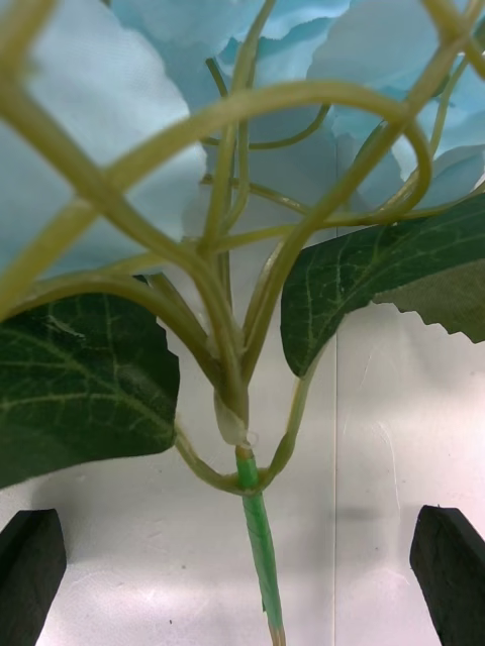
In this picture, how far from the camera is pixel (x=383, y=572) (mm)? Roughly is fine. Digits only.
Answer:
113
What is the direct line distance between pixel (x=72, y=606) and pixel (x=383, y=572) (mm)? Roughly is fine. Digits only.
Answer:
86
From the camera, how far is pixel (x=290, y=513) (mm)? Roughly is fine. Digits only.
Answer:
109
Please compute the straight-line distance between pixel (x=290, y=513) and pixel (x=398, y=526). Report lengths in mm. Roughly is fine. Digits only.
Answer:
32
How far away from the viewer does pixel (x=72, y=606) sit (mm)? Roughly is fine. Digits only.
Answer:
103
